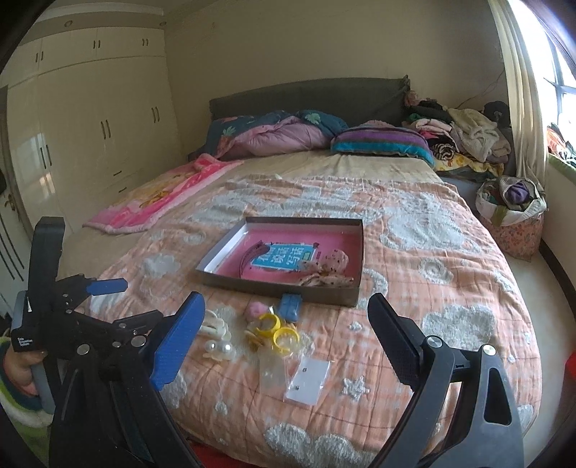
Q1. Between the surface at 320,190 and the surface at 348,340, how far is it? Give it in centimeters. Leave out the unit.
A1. 57.9

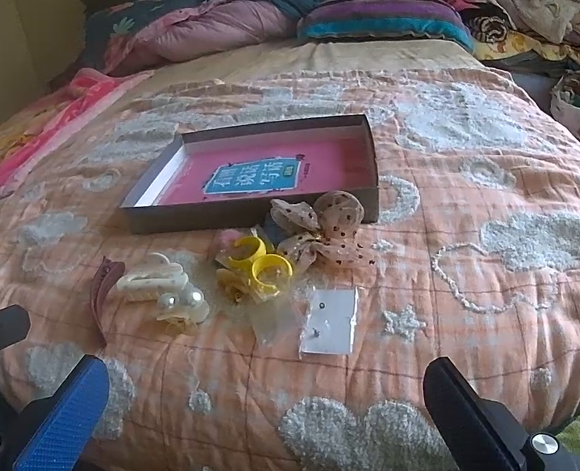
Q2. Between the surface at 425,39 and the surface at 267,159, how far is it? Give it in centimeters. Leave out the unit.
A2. 103.4

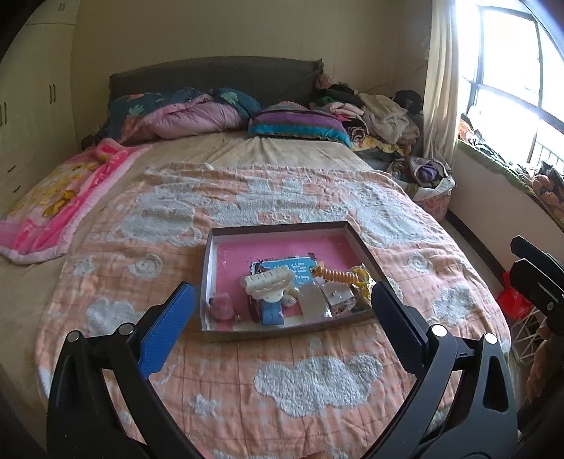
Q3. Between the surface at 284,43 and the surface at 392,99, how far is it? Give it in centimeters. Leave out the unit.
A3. 122.0

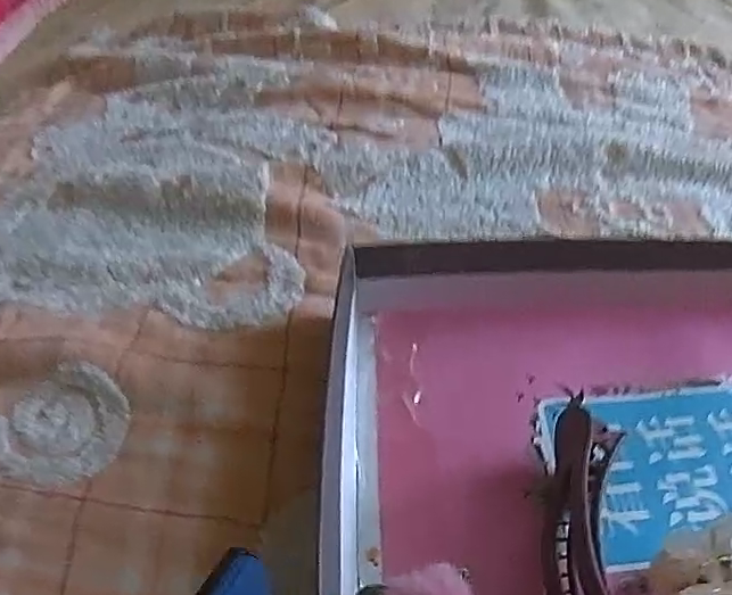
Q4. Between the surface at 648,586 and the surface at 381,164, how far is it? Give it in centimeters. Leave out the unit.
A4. 30.3

